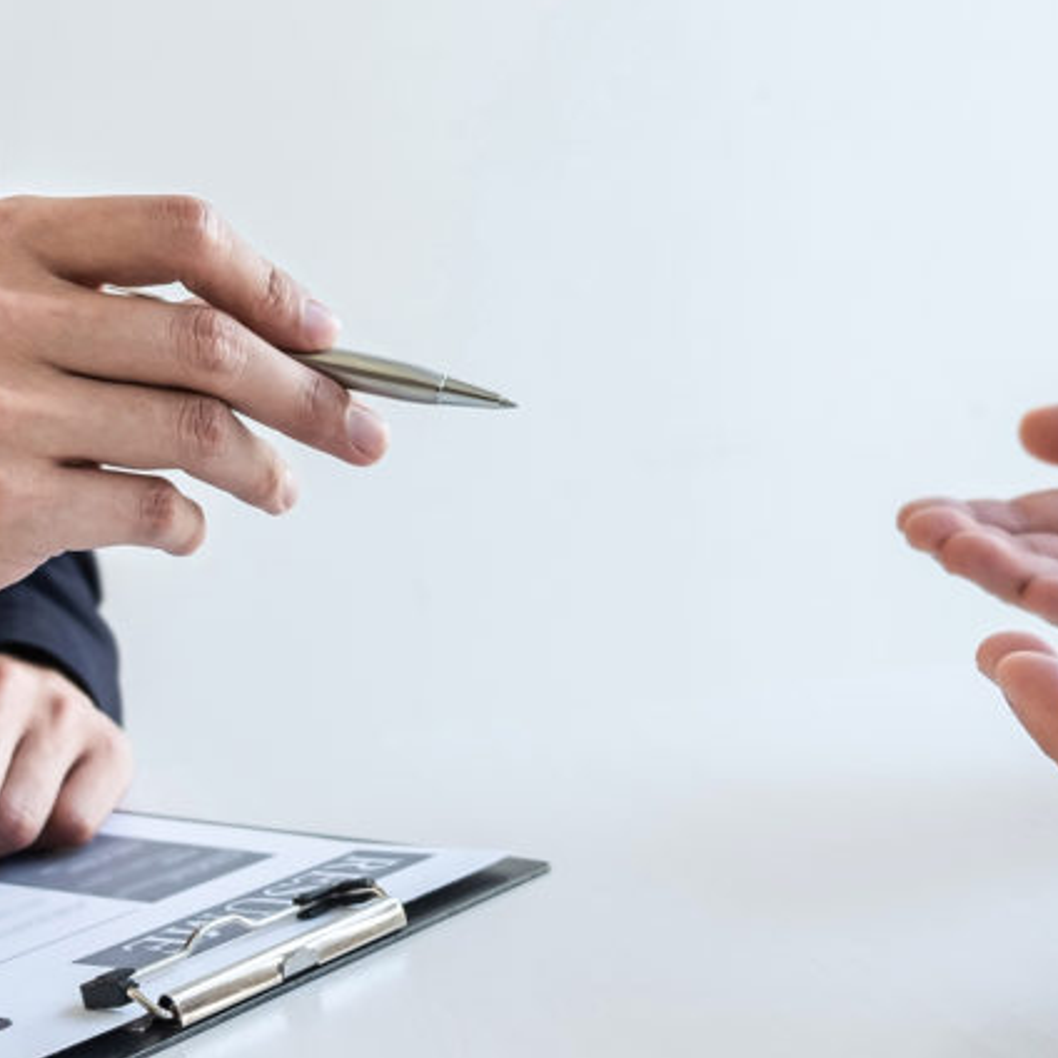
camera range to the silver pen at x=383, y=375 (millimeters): 648
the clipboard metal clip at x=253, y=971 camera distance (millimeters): 641
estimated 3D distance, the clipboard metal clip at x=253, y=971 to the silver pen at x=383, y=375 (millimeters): 155
